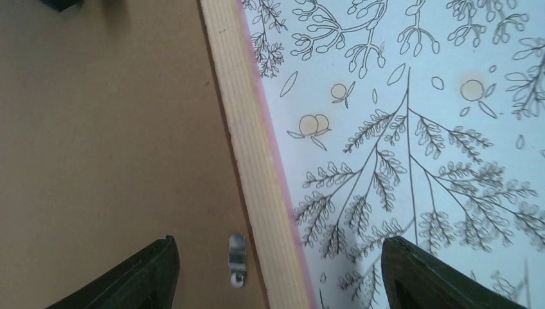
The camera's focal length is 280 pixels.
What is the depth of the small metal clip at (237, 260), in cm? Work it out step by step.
True size ≈ 2.3 cm
Endpoints: (237, 234), (237, 288)
Apparent size = 288 - 234 = 54 px
Depth = focal length · true size / apparent size = 280 · 2.3 / 54 = 11.9 cm
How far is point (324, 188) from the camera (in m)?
0.125
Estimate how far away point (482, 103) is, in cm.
11.5
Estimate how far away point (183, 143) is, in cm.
13.3
